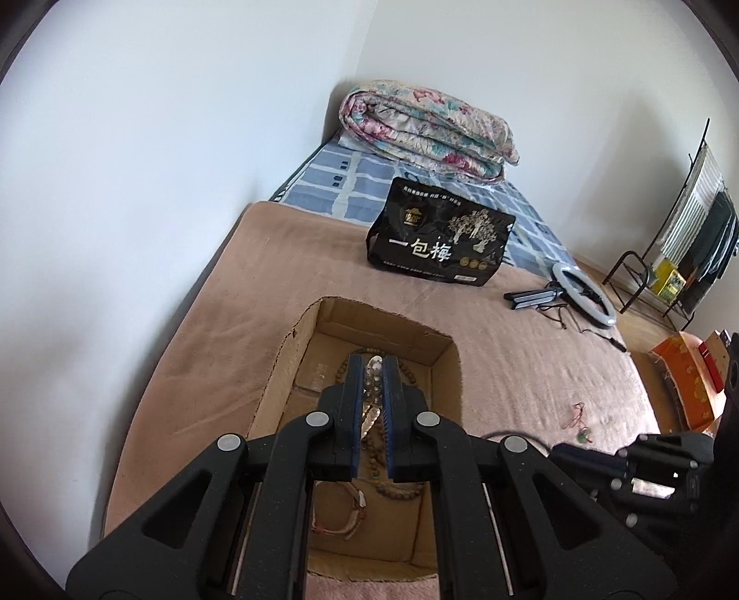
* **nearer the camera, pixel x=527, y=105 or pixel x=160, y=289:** pixel x=160, y=289
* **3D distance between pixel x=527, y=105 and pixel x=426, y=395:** 164.2 centimeters
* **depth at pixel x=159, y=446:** 18.4 centimeters
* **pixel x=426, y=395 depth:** 31.1 centimeters
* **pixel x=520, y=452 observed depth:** 6.0 centimeters
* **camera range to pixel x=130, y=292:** 20.8 centimeters
